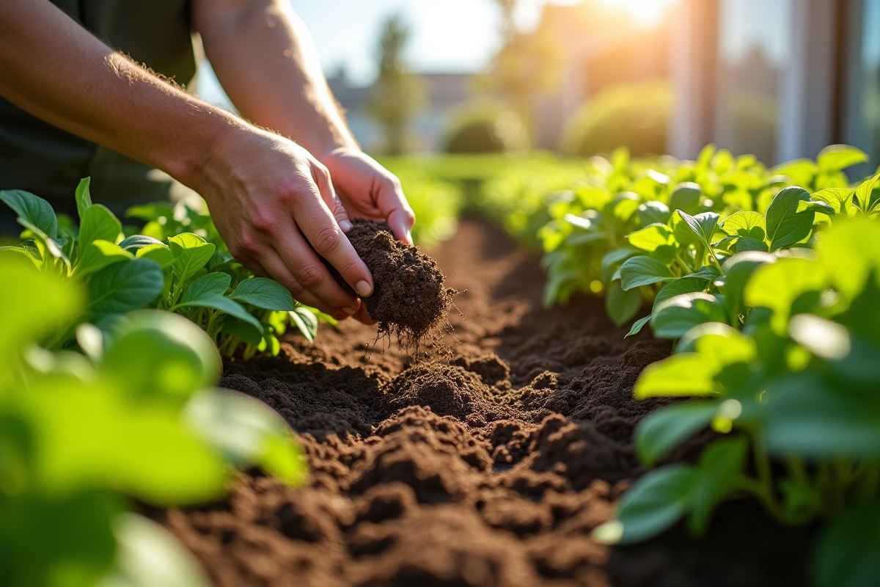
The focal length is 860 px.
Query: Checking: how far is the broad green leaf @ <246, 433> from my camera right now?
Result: ~35.2 centimetres
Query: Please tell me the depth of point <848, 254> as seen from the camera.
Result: ~36.8 centimetres
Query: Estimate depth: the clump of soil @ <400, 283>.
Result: ~63.0 centimetres
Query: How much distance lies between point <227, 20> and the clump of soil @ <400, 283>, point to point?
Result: ~37.0 centimetres
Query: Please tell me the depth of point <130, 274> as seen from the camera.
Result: ~46.7 centimetres
